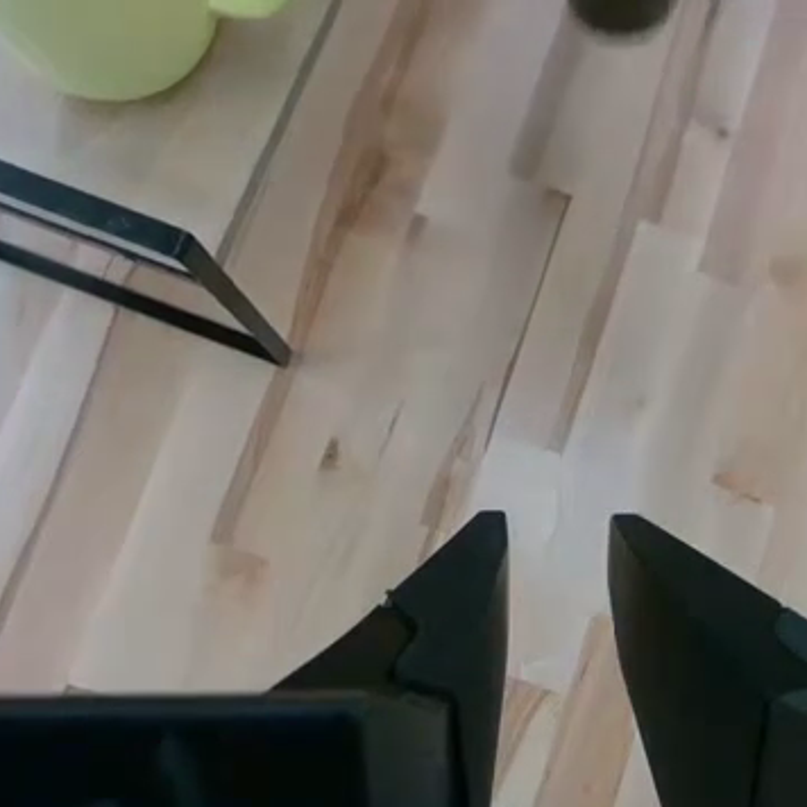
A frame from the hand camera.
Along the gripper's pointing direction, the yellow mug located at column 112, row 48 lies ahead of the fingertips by 185 millimeters.
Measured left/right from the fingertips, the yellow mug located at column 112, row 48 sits 144 millimeters to the left.
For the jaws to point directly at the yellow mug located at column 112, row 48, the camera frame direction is up.
